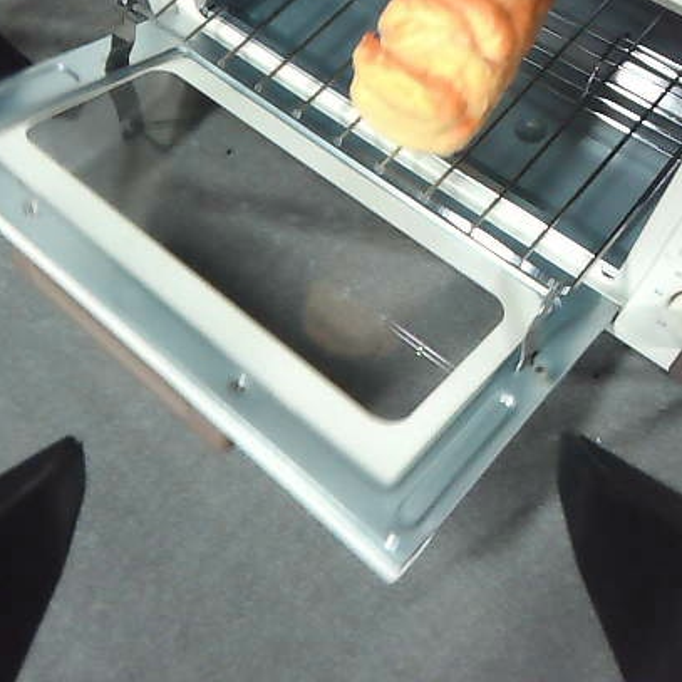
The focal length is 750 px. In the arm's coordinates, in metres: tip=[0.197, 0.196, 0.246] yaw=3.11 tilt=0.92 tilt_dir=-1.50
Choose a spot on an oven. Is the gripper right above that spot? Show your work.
Oven: pixel (367, 305)
Spot straight below the gripper: (386, 630)
Offset right in the image ≈ -0.004 m
Offset up in the image ≈ 0.148 m
Image right, in the arm's axes = (cos(yaw), sin(yaw)) = (cos(3.11), sin(3.11)) = (-1.000, 0.032)
Image up, in the arm's axes = (-sin(yaw), cos(yaw)) = (-0.032, -1.000)
Move = offset right × image right + offset up × image up = -0.004 × (-1.000, 0.032) + 0.148 × (-0.032, -1.000) = (-0.001, -0.148) m
New position = tip + move = (0.197, 0.196) + (-0.001, -0.148) = (0.196, 0.048) m
Distance to move = √((-0.001)² + (-0.148)²) = 0.148 m
Lined up (within 0.02 m)? 0.148 ≥ 0.02, so no
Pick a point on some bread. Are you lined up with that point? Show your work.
Bread: pixel (458, 29)
Spot straight below the gripper: (386, 630)
Offset right in the image ≈ 0.042 m
Offset up in the image ≈ 0.205 m
Image right, in the arm's axes = (cos(yaw), sin(yaw)) = (cos(3.11), sin(3.11)) = (-1.000, 0.032)
Image up, in the arm's axes = (-sin(yaw), cos(yaw)) = (-0.032, -1.000)
Move = offset right × image right + offset up × image up = 0.042 × (-1.000, 0.032) + 0.205 × (-0.032, -1.000) = (-0.049, -0.204) m
New position = tip + move = (0.197, 0.196) + (-0.049, -0.204) = (0.148, -0.008) m
Distance to move = √((-0.049)² + (-0.204)²) = 0.210 m
Lined up (within 0.02 m)? 0.210 ≥ 0.02, so no
